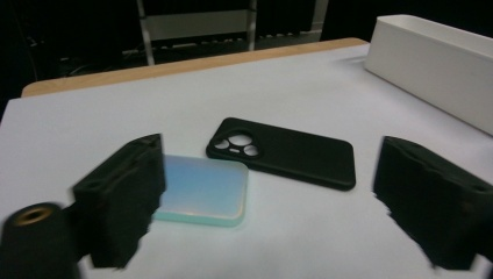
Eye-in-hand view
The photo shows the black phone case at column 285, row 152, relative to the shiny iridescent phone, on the right.
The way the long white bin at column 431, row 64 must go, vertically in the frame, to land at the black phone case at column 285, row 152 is down.
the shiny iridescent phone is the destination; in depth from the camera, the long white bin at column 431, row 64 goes closer
